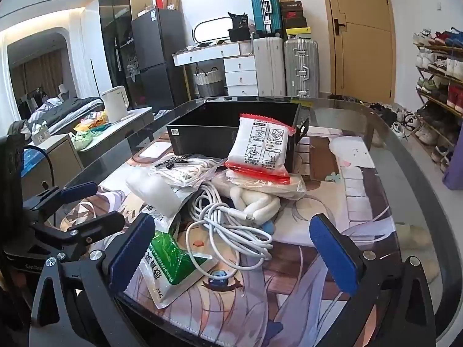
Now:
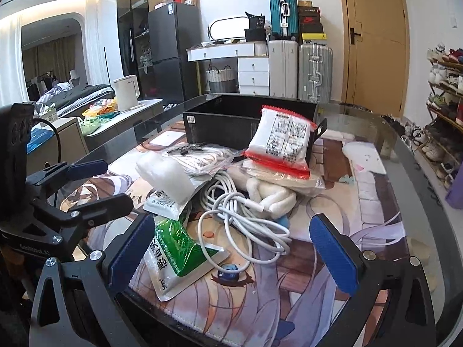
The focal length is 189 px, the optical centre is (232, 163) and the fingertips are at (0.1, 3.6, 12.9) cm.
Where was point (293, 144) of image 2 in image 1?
[271, 151]
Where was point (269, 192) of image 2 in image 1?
[252, 200]
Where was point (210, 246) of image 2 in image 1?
[198, 255]
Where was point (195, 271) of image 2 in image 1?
[187, 279]
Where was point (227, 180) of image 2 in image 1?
[212, 190]
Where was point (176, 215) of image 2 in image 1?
[166, 228]
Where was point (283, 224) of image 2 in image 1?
[267, 229]
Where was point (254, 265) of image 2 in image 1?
[241, 270]
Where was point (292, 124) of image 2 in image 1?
[269, 131]
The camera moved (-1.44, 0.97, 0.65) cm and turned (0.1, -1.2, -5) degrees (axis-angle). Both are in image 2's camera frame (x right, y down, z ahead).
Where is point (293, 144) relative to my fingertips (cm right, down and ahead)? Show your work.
Match in image 1: (271, 151)
Lens distortion: too large to triangulate
Depth by eye ≈ 15.8 cm
Right of the camera ≈ 5.3 cm
Down from the camera ≈ -1.7 cm
From the fingertips = (right, down, depth) - fingertips = (5.3, -1.7, 15.8) - (0.1, 3.6, 12.9) = (5.2, -5.3, 2.9) cm
Between the fingers? no
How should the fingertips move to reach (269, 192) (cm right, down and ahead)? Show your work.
Match in image 1: (252, 200)
Lens distortion: small
Without the rotation = (252, 200) rotated by (-0.1, 1.2, 5) degrees = (253, 202)
Parallax in x = 253 - 269 = -16 px
Pixels from centre = 253 - 232 = 21 px
Depth = (focal length × move right - pixels from centre × move ahead) / parallax = (189 × (-1.44) - 21 × 0.65) / (-16) = (-272.16 - 13.65) / (-16) = -285.81 / (-16) = 17.9 cm
Right of the camera = (x - centre x) × depth / focal length = (269 - 232) × 17.9 / 189 = 3.5 cm
Down from the camera = (y - centre y) × depth / focal length = (192 - 163) × 17.9 / 189 = 2.7 cm
From the fingertips = (right, down, depth) - fingertips = (3.5, 2.7, 17.9) - (0.1, 3.6, 12.9) = (3.4, -0.9, 5.0) cm
Between the fingers? no
